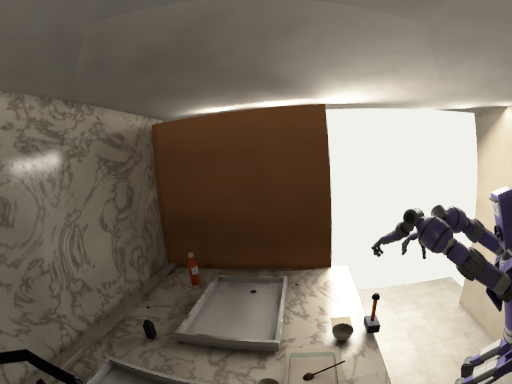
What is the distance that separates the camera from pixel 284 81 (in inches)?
46.82

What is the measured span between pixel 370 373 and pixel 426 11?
121.1cm

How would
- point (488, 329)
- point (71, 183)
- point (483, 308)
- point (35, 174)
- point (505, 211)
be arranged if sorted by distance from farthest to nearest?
1. point (483, 308)
2. point (488, 329)
3. point (71, 183)
4. point (35, 174)
5. point (505, 211)

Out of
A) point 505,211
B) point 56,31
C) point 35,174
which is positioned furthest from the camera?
point 35,174

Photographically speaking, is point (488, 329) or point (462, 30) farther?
point (488, 329)

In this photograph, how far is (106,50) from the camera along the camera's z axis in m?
0.595

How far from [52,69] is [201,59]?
566mm

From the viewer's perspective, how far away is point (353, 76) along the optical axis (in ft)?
3.593

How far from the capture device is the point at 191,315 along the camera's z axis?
1.136 m

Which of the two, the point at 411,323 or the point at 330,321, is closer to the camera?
the point at 330,321

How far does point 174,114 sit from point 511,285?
2.193 m

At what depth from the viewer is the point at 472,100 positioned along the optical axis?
50.37 inches

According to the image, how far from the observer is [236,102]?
1.591 metres

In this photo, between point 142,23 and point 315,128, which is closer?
point 142,23

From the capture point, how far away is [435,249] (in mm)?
673

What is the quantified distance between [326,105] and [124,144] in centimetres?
151.2

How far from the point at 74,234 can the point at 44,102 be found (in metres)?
0.659

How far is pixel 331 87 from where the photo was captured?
1.311 m

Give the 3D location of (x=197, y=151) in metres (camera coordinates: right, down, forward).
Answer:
(-0.419, -0.290, 1.726)

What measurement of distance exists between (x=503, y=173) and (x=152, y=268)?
9.957ft

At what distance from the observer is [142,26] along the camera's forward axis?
52.0 centimetres

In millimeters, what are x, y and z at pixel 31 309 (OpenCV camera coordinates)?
(-951, 498, 655)

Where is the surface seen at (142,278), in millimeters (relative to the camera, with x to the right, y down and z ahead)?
(-791, 603, 1531)
